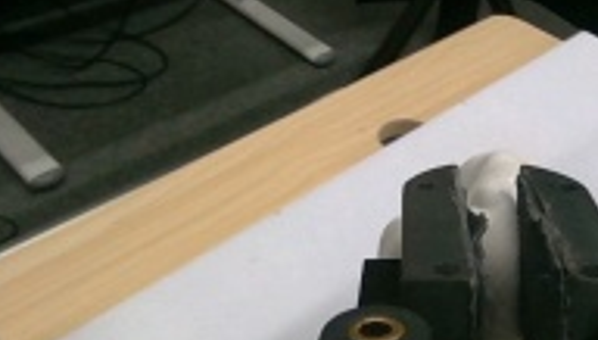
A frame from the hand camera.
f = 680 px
Measured in 3D, the distance from the spot at (116, 60) to the spot at (232, 63) is 285 millimetres.
The spot at (552, 313) lies at a distance from the spot at (294, 148) of about 486 millimetres.
The distance of the spot at (593, 166) from the spot at (362, 166) is about 184 millimetres.
Of the spot at (593, 166) and the spot at (496, 241), the one nearer the lens is the spot at (496, 241).
In this photo, of the spot at (362, 166) and the spot at (552, 313), the more distant one is the spot at (362, 166).
In this image, the depth of the spot at (116, 60) is roughly 1846 millimetres.
In this image, the depth of the spot at (232, 63) is roughly 1838 millimetres.
